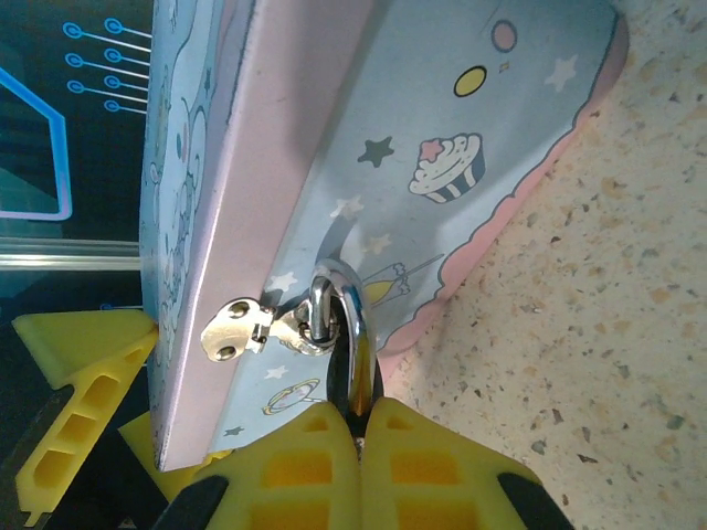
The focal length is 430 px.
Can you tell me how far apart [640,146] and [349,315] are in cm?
6.6

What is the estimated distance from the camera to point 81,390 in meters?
0.126

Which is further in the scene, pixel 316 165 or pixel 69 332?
pixel 69 332

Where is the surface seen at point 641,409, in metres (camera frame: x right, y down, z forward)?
(0.055, 0.027, 0.083)

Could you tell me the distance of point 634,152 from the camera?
0.084 meters

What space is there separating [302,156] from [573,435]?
0.083m

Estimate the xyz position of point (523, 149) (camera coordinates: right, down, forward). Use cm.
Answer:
(3.6, -2.6, 9.2)

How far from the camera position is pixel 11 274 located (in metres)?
0.708

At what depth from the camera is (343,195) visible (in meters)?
0.083

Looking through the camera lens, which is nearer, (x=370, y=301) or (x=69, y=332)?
(x=370, y=301)

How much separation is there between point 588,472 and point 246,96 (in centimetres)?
9.9

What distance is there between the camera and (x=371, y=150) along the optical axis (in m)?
0.077

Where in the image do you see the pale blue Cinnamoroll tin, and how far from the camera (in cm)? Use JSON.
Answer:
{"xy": [442, 122], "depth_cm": 7.9}

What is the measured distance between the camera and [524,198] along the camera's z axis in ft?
0.343

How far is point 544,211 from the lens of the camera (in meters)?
0.102

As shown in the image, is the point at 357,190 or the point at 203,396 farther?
the point at 203,396

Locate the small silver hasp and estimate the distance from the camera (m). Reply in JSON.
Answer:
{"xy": [249, 328], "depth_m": 0.100}

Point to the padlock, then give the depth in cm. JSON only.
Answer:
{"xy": [354, 349], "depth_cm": 9.0}

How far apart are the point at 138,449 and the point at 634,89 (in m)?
0.232

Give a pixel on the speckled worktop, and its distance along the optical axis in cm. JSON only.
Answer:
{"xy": [619, 331], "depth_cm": 8.7}

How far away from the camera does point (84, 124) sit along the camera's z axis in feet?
1.866
